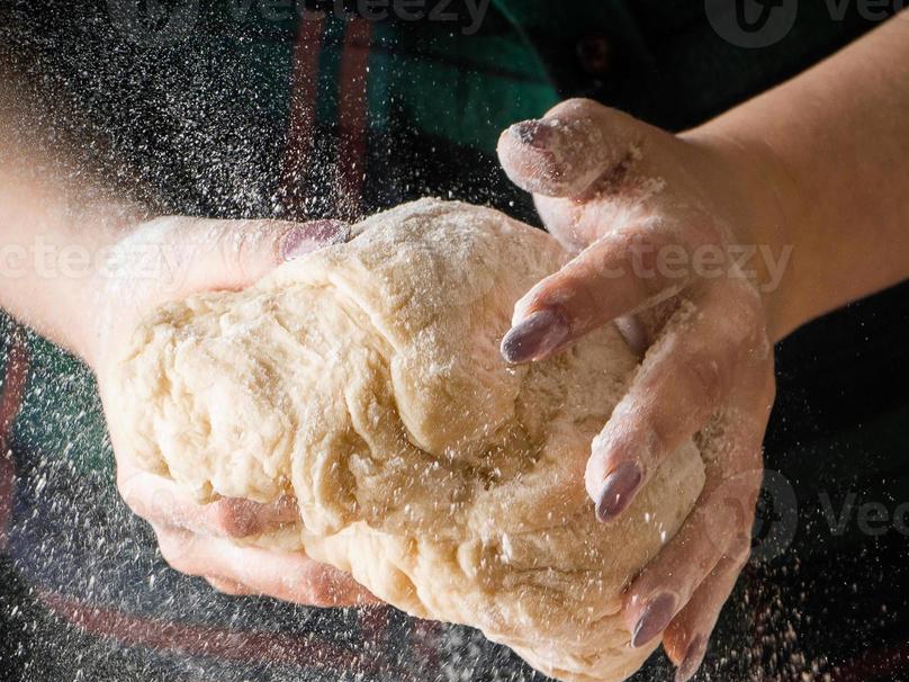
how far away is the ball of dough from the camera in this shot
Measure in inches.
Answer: It's 22.0 inches away.
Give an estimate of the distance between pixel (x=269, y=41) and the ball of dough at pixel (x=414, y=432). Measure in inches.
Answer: It comes to 10.2 inches.
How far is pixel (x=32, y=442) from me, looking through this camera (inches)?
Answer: I'd say 30.5 inches.
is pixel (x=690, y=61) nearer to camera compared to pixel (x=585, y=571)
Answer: No
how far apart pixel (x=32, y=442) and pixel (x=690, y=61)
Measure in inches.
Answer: roughly 12.3 inches
